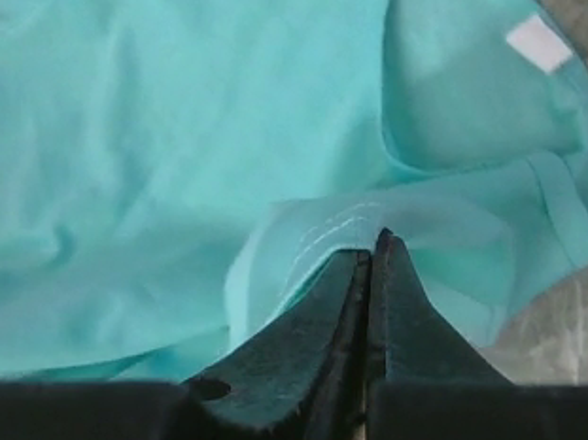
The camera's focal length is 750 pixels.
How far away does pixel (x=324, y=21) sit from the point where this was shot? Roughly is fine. It's 0.34m away.
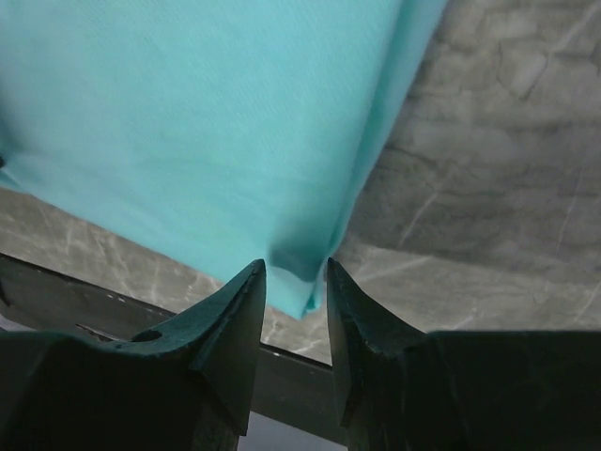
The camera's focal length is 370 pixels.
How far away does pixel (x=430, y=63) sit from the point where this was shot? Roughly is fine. It's 0.11m away.
